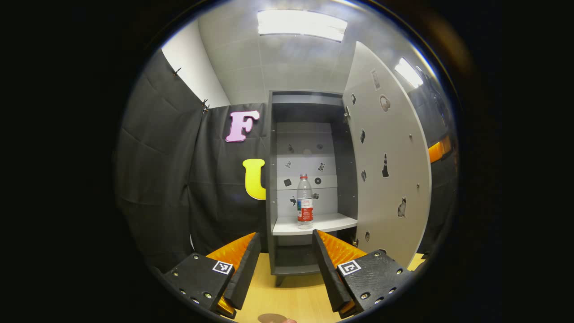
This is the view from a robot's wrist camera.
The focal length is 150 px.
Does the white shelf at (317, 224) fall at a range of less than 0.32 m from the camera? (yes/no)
No
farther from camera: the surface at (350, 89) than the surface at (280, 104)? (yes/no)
No
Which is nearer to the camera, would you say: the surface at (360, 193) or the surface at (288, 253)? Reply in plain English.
Looking at the surface at (360, 193) and the surface at (288, 253), what sits nearer the lens is the surface at (360, 193).
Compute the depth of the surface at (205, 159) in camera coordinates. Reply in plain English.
The photo places the surface at (205, 159) at a depth of 1.060 m.
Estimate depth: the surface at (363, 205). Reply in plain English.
The camera depth at the surface at (363, 205) is 0.454 m.
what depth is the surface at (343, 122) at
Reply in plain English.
The distance from the camera to the surface at (343, 122) is 0.643 m.
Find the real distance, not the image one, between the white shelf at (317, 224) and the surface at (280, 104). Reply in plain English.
The direct distance between the white shelf at (317, 224) and the surface at (280, 104) works out to 0.632 m.
